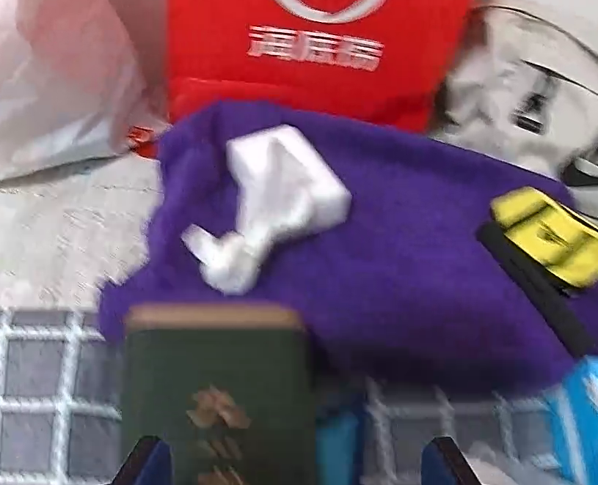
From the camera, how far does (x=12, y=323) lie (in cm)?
20.7

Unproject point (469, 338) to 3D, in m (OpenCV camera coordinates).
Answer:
(0.111, 0.059, 0.272)

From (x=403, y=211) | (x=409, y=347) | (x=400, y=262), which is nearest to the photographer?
(x=409, y=347)

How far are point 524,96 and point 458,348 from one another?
268 mm

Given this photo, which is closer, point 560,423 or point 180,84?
point 560,423

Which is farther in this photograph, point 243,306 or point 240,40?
point 240,40

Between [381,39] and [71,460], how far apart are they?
1.131 feet

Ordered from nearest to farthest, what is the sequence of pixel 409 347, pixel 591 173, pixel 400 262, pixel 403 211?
pixel 409 347
pixel 400 262
pixel 403 211
pixel 591 173

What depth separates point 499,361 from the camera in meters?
0.226

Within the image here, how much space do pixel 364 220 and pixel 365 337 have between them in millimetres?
127

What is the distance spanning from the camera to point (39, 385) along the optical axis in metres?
0.193

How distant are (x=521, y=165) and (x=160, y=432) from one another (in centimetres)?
37.9

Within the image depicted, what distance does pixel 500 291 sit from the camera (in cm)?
30.8

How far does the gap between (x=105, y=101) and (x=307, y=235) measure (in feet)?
0.593

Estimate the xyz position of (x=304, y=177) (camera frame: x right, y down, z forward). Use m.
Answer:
(0.004, -0.043, 0.294)

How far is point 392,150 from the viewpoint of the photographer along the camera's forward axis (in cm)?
36.9

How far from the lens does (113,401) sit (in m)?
0.202

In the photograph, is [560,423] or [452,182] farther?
[452,182]

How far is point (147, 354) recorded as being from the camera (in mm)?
168

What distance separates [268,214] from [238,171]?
2.55 inches

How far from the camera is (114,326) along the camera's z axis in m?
0.186

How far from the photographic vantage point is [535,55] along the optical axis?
13.77 inches

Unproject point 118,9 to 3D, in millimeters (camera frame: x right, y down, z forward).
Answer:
(-148, -204, 324)
